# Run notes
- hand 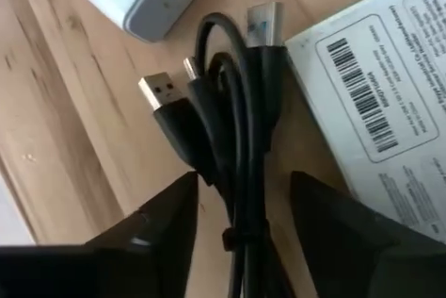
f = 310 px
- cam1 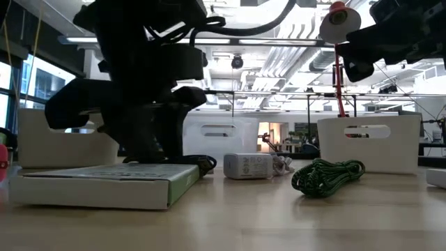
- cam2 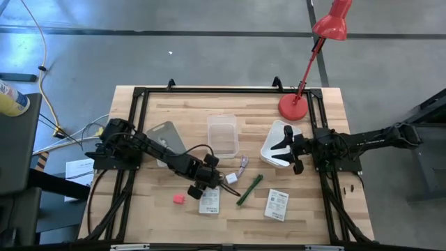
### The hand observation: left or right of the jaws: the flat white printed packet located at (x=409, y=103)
From what I can see, right.

